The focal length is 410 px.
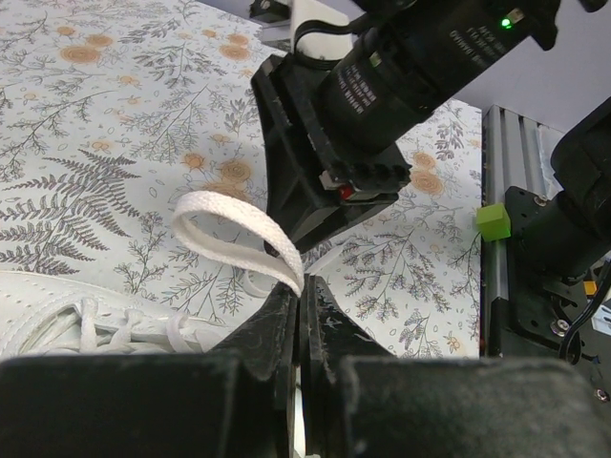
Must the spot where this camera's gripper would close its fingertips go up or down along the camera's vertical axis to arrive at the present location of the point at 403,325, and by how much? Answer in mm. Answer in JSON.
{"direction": "down", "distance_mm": 53}

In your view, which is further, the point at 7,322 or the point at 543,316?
the point at 543,316

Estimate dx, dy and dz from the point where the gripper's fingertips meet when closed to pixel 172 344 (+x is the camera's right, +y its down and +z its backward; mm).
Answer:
(-61, 33, -41)

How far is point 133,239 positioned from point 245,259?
215mm

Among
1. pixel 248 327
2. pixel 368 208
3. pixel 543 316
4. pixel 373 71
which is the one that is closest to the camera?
pixel 248 327

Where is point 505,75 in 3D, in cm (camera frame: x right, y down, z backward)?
(29.1, -22.3, -59.1)

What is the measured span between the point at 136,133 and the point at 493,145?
16.95 inches

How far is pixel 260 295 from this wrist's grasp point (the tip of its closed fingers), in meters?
0.15

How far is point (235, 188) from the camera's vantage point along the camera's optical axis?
14.48 inches

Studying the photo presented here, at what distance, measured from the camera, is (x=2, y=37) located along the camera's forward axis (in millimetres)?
443

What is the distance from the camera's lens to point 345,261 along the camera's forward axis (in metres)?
0.34

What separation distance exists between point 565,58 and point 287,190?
516 millimetres

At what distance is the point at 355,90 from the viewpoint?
219mm

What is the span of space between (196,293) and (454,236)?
0.816 feet

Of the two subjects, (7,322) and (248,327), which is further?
(7,322)

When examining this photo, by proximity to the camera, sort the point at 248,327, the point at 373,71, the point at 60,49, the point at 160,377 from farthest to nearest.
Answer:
1. the point at 60,49
2. the point at 373,71
3. the point at 248,327
4. the point at 160,377

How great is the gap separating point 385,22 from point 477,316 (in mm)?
240

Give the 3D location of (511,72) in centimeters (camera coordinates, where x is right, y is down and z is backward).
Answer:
(29.7, -22.7, -58.7)

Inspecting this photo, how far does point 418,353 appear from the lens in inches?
11.63

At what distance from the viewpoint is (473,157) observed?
501 millimetres

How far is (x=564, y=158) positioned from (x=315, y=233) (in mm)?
208

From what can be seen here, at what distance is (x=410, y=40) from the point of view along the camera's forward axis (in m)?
0.20

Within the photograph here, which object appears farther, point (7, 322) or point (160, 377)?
point (7, 322)

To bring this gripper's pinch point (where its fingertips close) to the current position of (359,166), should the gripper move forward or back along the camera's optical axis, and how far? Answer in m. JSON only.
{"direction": "forward", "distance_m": 0.087}

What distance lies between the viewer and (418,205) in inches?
16.23

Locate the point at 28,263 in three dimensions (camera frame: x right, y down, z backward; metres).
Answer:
(-0.185, 0.023, -0.273)

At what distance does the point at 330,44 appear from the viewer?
26.9cm
